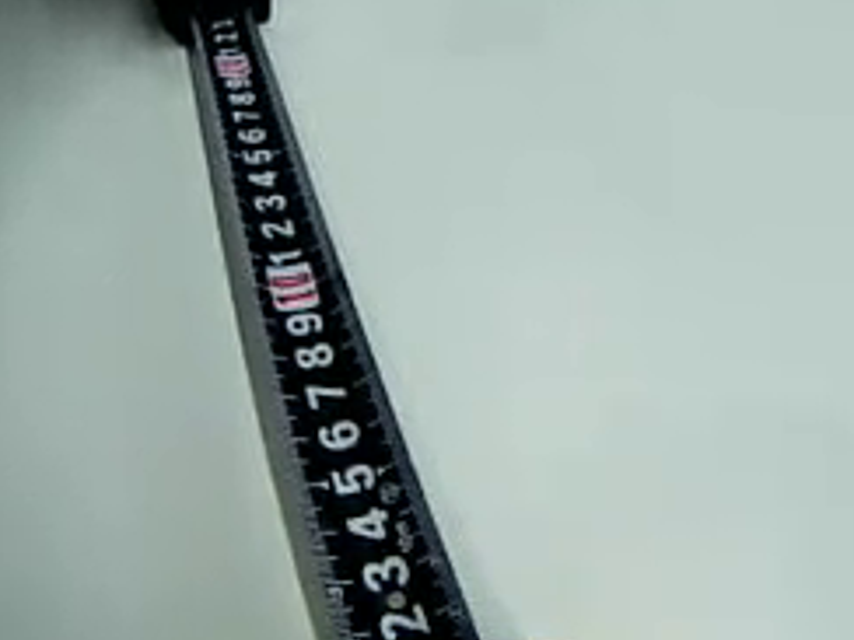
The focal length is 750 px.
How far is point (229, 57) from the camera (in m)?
0.23
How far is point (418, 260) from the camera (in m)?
0.18
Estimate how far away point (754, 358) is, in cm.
16.0
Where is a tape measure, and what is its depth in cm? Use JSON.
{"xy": [362, 522], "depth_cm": 13.7}
